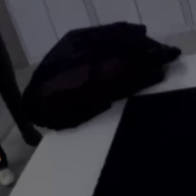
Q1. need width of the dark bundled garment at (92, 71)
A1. Looks like 40 centimeters.

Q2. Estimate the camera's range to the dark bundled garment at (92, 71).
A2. 82 centimeters.

